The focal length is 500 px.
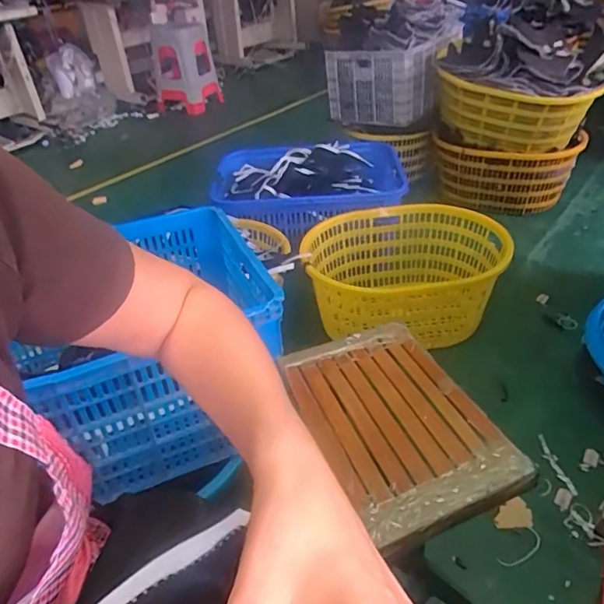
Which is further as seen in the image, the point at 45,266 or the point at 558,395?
the point at 558,395

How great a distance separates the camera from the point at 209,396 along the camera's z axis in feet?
1.07

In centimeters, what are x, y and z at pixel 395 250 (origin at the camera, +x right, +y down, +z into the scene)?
(32.1, -17.7, 170.1)

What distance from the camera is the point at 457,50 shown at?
213.3 centimetres

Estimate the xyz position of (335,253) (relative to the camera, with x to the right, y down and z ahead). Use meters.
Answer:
(0.115, -0.166, 1.690)

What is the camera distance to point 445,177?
7.277 feet

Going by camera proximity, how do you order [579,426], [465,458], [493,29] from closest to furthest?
[465,458] < [579,426] < [493,29]

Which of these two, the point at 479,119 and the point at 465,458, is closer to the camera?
the point at 465,458

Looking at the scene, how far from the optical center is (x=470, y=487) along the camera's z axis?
60.7 centimetres

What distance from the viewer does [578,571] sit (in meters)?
0.99

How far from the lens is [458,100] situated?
201.2 cm

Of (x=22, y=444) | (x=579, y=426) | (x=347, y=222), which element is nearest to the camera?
(x=22, y=444)

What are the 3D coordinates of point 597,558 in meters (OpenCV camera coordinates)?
(0.601, 0.522, 1.011)

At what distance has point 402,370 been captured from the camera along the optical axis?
2.583ft

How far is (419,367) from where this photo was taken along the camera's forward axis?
78.7 centimetres

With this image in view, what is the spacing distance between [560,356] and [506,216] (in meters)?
0.90

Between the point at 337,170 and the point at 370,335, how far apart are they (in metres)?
1.17

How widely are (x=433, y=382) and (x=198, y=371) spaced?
51.1cm

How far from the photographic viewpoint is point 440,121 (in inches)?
82.69

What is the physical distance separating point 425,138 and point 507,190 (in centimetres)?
41.8

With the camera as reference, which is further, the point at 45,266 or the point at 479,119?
the point at 479,119

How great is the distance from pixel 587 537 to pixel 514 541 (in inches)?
5.89

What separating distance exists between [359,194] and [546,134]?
31.00 inches
